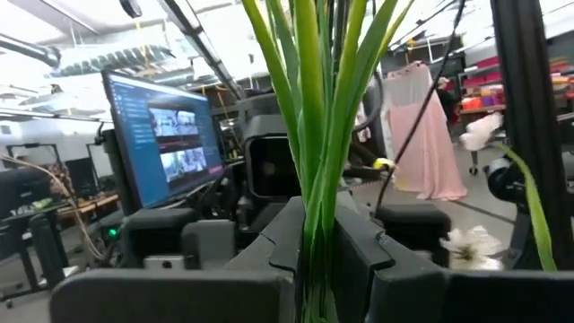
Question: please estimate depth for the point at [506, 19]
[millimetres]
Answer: 306

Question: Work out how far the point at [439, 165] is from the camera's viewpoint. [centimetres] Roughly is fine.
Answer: 384

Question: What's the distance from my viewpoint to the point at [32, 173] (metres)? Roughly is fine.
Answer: 3.35

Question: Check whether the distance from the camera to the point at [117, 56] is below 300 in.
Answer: yes

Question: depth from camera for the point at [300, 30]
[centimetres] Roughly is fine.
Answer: 8

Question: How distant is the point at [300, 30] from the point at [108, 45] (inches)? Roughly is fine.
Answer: 176

